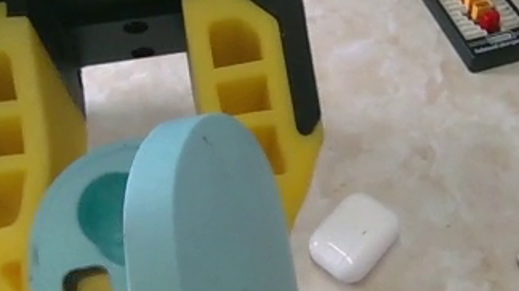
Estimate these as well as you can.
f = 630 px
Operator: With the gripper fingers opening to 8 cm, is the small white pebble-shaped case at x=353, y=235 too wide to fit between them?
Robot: No
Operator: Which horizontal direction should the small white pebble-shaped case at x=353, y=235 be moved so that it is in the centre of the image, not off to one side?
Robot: Left
